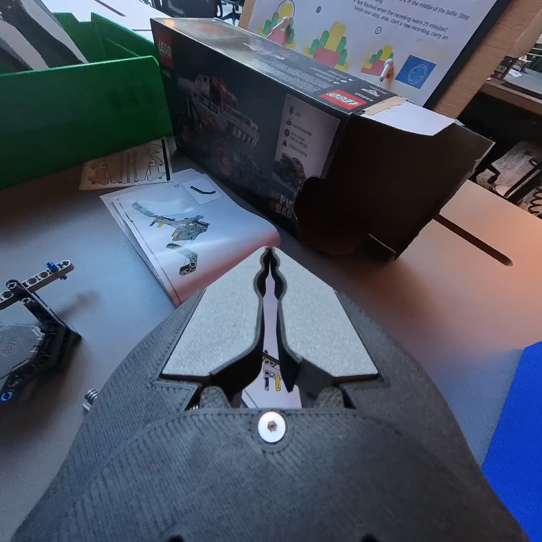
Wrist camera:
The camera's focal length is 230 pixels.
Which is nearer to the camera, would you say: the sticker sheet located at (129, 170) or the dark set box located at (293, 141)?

the dark set box

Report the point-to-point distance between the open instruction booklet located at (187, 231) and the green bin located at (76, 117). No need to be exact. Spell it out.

eight inches

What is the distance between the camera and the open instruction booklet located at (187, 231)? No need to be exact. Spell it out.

ten inches

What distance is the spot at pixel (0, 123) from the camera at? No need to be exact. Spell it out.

nine inches

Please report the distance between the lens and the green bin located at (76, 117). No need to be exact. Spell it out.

eleven inches

